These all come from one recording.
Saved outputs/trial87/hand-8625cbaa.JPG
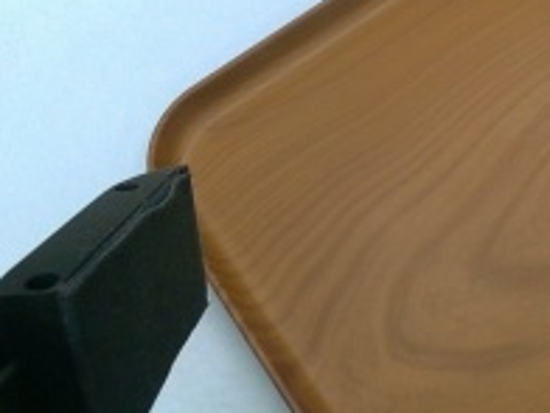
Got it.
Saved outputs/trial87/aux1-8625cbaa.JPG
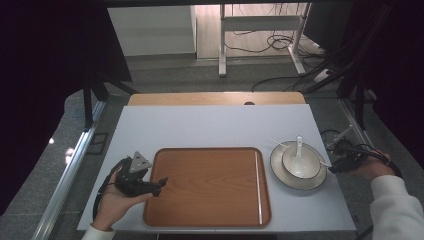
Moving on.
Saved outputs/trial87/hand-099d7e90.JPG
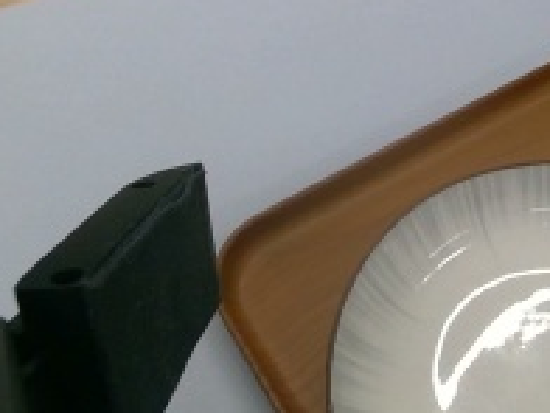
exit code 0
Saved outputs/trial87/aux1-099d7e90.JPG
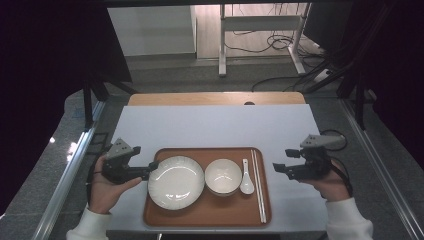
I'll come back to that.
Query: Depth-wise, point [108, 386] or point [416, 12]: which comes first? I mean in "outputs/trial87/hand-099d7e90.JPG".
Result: Point [108, 386]
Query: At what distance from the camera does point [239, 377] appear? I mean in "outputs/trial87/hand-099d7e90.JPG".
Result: 23.8 centimeters
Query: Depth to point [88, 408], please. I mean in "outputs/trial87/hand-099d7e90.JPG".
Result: 7.9 centimeters
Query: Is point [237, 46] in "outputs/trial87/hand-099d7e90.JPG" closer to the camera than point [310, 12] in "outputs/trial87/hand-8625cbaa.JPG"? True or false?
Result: False
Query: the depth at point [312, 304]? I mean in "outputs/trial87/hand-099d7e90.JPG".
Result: 25.0 centimeters
